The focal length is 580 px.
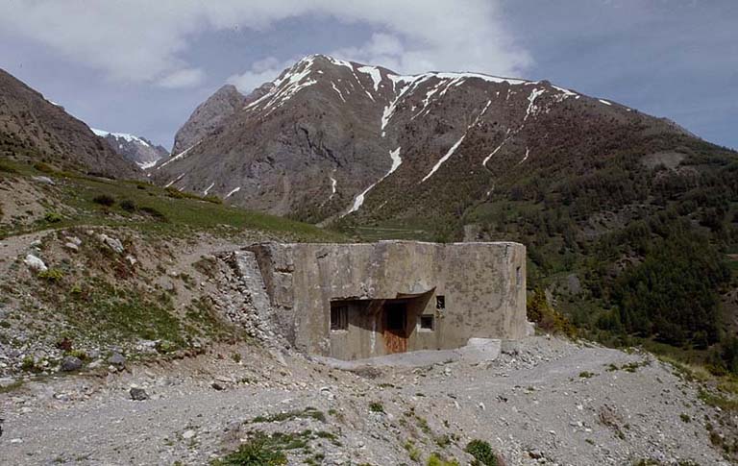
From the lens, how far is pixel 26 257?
16391 mm

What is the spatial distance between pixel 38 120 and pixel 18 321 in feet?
231

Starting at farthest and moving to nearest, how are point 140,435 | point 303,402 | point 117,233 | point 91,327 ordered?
point 117,233 > point 91,327 > point 303,402 > point 140,435

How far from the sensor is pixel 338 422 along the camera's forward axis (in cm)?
1127

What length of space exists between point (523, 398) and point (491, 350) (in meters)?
4.92

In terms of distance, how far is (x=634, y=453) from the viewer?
19.1 metres

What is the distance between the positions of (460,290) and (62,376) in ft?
57.2

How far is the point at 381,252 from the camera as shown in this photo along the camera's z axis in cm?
2405

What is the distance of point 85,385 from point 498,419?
1149 centimetres

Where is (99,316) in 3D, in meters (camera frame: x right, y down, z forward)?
(-7.38, 2.29, 15.91)

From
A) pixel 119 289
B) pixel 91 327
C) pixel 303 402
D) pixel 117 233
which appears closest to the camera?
pixel 303 402

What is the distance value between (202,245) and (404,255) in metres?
9.23

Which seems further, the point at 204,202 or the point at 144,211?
the point at 204,202

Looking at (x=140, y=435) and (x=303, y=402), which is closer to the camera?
(x=140, y=435)

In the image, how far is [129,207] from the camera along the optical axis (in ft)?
104

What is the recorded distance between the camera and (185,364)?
1550 centimetres

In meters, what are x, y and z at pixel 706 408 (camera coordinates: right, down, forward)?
(14.27, 7.43, 24.55)

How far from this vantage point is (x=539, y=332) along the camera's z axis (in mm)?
32531

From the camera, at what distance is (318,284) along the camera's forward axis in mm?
22906

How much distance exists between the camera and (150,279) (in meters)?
19.8

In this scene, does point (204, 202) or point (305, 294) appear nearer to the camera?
point (305, 294)

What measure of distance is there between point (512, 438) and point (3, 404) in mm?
12699

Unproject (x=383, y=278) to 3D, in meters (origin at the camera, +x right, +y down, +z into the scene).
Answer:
(0.62, 1.87, 24.06)
